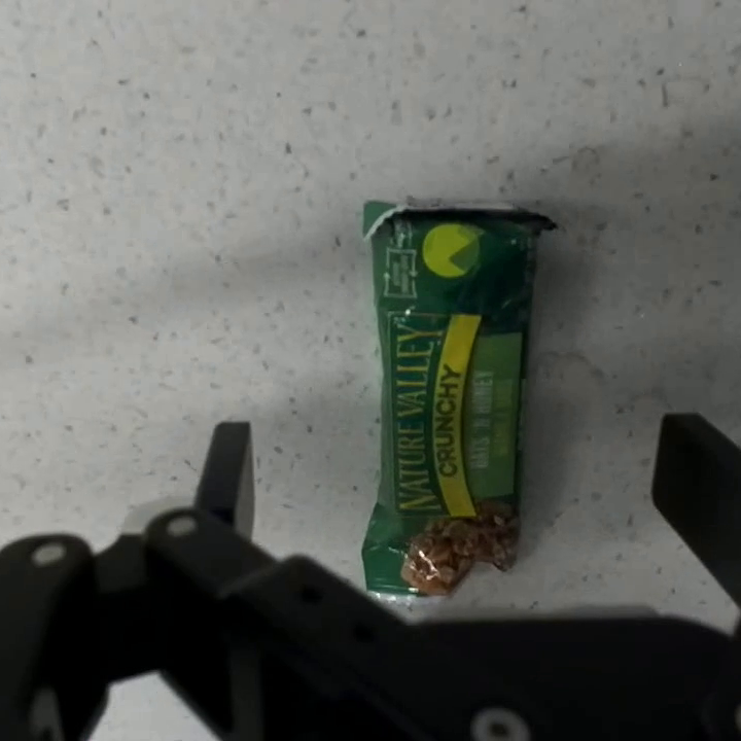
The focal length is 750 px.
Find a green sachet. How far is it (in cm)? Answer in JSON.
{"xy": [450, 250], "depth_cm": 19.8}
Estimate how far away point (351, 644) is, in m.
0.085
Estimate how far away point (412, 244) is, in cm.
19.8
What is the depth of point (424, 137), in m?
0.203
